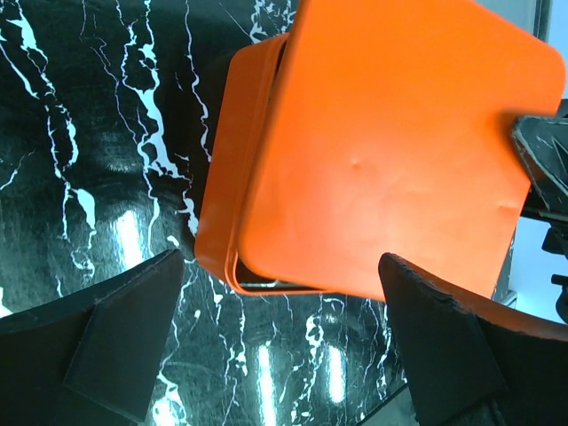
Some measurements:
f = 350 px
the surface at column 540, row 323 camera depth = 75 mm.
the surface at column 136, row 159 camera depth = 235 mm.
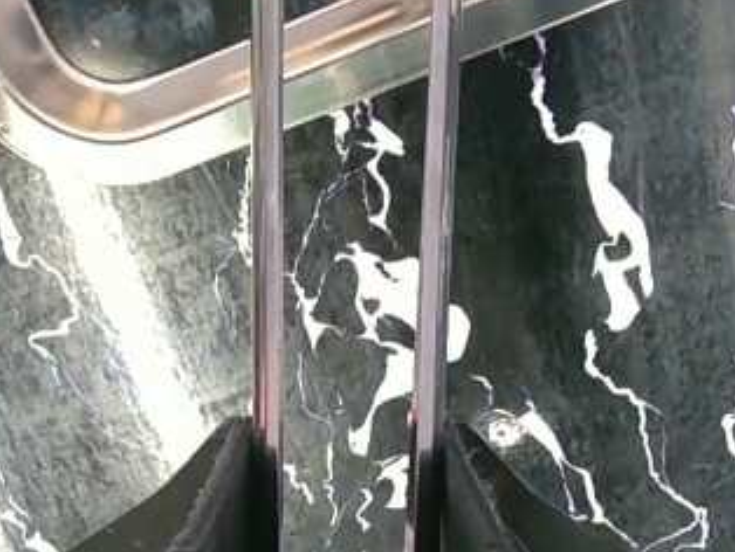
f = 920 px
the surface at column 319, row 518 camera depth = 251 mm.
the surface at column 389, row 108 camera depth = 210 mm.
